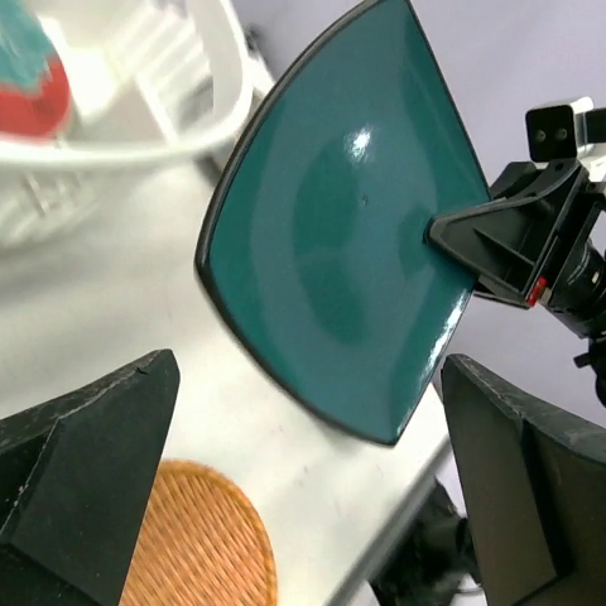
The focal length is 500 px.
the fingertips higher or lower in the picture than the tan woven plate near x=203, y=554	Higher
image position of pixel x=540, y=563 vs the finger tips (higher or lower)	Lower
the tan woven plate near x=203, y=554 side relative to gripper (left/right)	Left
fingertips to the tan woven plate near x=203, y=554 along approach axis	0.8 centimetres
